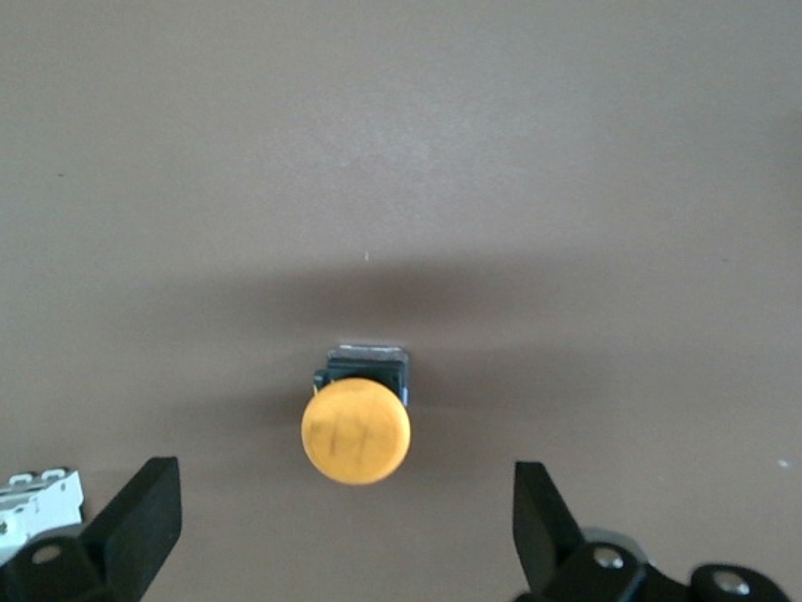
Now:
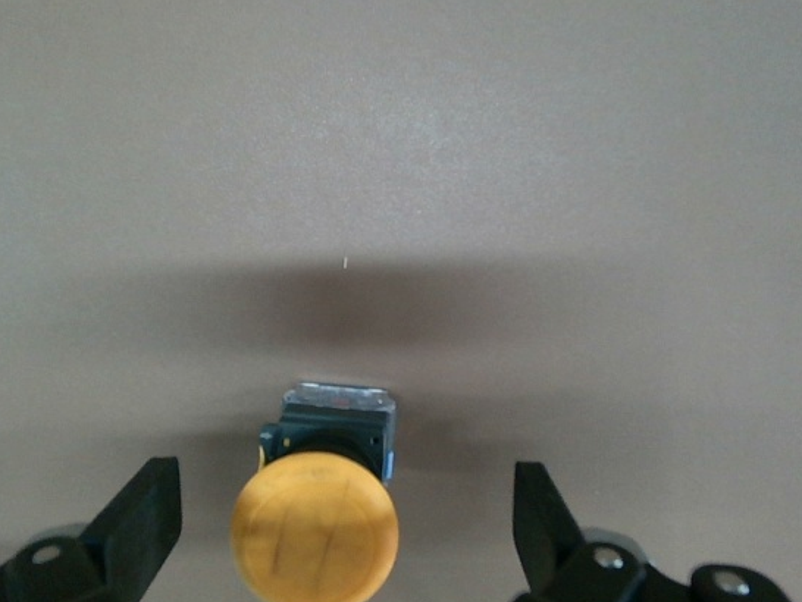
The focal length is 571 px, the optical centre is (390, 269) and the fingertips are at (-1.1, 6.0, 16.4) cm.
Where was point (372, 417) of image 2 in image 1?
[391, 364]
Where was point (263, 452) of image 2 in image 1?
[316, 387]
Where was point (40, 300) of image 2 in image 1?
[127, 300]
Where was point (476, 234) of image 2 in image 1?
[462, 230]
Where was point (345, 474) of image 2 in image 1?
[373, 390]
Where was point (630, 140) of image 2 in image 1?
[573, 151]
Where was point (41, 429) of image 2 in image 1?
[149, 388]
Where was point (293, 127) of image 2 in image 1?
[323, 158]
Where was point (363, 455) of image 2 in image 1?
[385, 383]
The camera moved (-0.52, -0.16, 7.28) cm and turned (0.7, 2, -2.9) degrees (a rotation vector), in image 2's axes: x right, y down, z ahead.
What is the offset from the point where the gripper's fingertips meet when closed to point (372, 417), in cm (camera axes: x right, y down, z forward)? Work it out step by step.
Same point in image 1: (391, 364)
Lens distortion: small
Corrected for the turn = (391, 364) rotated by (-0.7, -2, 2.9) degrees = (366, 371)
Parallax in y = 371 - 417 = -46 px
Pixels from centre = 371 - 269 = 102 px
Depth = (focal length * move down - pixels from centre * move ahead) / parallax = (571 * (-0.16) - 102 * 7.28) / (-46) = (-91.36 - 742.56) / (-46) = -833.92 / (-46) = 18.1 cm
Right of the camera = (x - centre x) * depth / focal length = (372 - 390) * 18.1 / 571 = -0.6 cm
Down from the camera = (y - centre y) * depth / focal length = (417 - 269) * 18.1 / 571 = 4.7 cm
From the fingertips = (right, down, depth) - fingertips = (-0.6, 4.7, 18.1) - (-1.1, 6.0, 16.4) = (0.5, -1.3, 1.7) cm
Would closing now pinch that exact spot? no
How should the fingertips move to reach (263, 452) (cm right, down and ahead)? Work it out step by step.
Same point in image 1: (316, 387)
Lens distortion: small
Corrected for the turn = (316, 387) rotated by (-0.7, -2, 2.9) degrees = (289, 391)
Parallax in y = 391 - 452 = -61 px
Pixels from centre = 391 - 269 = 122 px
Depth = (focal length * move down - pixels from centre * move ahead) / parallax = (571 * (-0.16) - 122 * 7.28) / (-61) = (-91.36 - 888.16) / (-61) = -979.52 / (-61) = 16.1 cm
Right of the camera = (x - centre x) * depth / focal length = (263 - 390) * 16.1 / 571 = -3.6 cm
Down from the camera = (y - centre y) * depth / focal length = (452 - 269) * 16.1 / 571 = 5.2 cm
From the fingertips = (right, down, depth) - fingertips = (-3.6, 5.2, 16.1) - (-1.1, 6.0, 16.4) = (-2.5, -0.8, -0.3) cm
Would closing now pinch that exact spot? maybe
